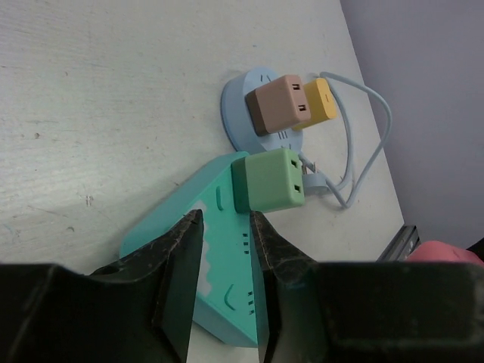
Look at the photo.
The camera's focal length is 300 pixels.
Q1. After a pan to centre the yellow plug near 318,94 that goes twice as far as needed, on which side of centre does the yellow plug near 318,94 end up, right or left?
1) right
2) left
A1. 2

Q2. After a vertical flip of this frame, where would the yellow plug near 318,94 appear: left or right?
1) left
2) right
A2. 2

